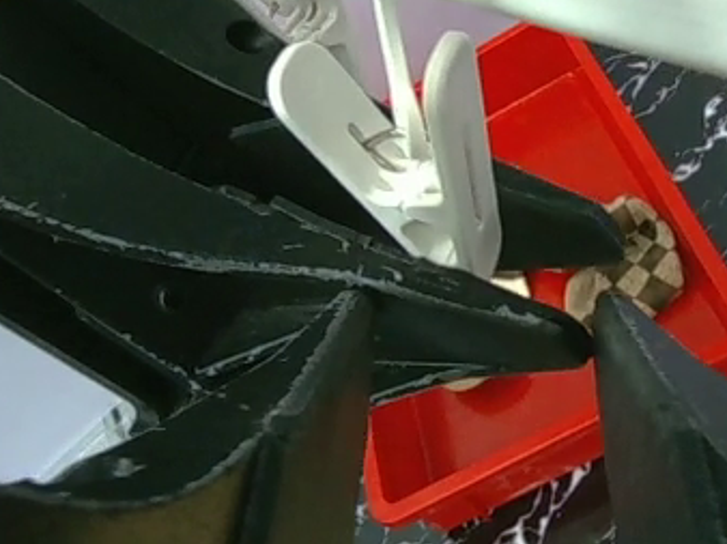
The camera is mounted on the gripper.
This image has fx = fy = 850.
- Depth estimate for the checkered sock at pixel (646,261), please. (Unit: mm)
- 637 mm.
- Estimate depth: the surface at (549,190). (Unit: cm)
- 14.9 cm.
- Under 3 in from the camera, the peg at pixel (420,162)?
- No.
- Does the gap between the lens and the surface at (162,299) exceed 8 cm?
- Yes.
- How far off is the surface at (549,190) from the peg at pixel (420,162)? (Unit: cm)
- 2.5 cm.
